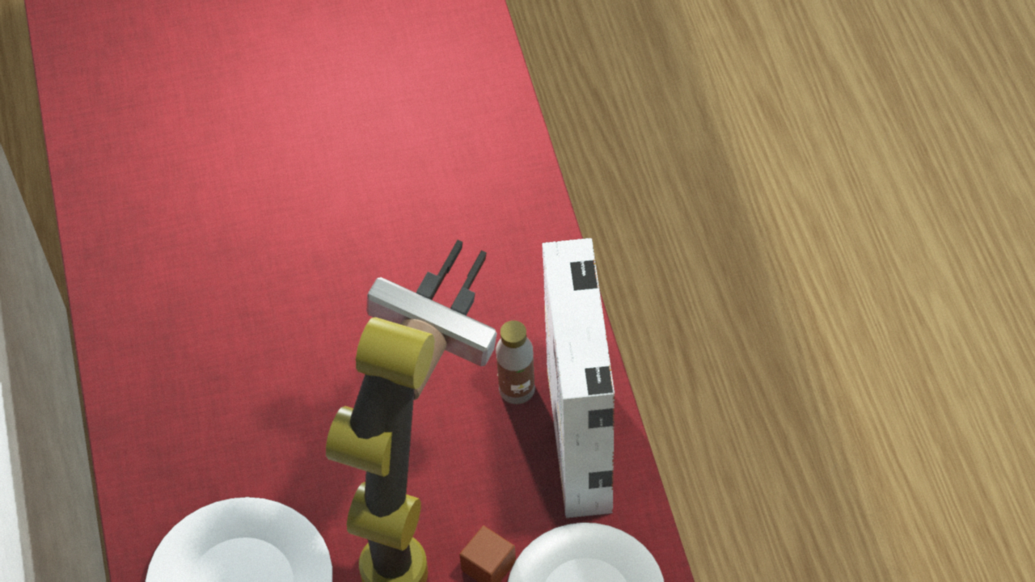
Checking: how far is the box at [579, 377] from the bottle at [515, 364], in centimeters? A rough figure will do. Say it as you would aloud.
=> Twenty-three centimetres.
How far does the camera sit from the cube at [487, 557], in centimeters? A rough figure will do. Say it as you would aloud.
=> Two hundred twenty-eight centimetres.
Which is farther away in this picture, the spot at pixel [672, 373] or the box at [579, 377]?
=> The spot at pixel [672, 373].
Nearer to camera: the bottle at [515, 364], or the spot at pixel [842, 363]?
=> The bottle at [515, 364].
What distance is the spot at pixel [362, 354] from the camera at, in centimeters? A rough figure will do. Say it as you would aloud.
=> Two hundred four centimetres.
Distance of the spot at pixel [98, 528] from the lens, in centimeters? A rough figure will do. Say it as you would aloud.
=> Three hundred twenty-six centimetres.
